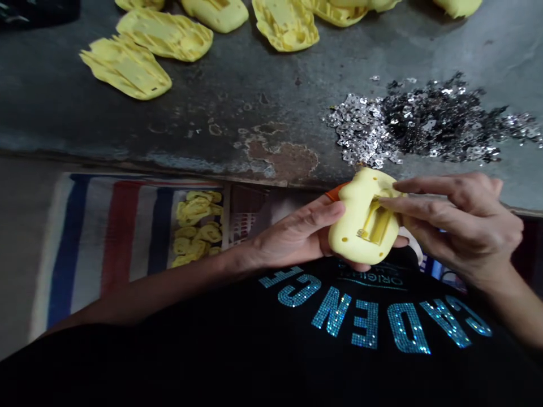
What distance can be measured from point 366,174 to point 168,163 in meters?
0.25

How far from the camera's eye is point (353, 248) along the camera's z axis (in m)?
0.13

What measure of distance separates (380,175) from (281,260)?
5.76 inches

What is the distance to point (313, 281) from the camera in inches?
6.02

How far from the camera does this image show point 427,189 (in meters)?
0.11

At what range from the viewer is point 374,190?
5.66 inches

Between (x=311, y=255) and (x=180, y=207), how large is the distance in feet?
3.20

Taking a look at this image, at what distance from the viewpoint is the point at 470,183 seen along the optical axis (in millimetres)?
89

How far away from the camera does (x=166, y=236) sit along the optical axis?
1052mm

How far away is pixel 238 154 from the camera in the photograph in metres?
0.26

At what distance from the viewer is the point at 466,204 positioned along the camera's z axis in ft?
0.31

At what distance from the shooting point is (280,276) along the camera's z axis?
168 millimetres

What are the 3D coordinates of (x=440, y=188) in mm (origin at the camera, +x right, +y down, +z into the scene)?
(120, -14, 103)

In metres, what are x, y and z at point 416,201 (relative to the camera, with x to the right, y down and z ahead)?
(0.105, -0.002, 0.110)

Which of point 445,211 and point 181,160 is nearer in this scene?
point 445,211

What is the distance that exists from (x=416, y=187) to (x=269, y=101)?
9.61 inches

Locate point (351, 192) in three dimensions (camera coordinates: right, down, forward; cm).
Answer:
(6.6, -1.2, 14.3)

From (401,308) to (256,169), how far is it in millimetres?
243

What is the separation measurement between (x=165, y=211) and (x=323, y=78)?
1.00m
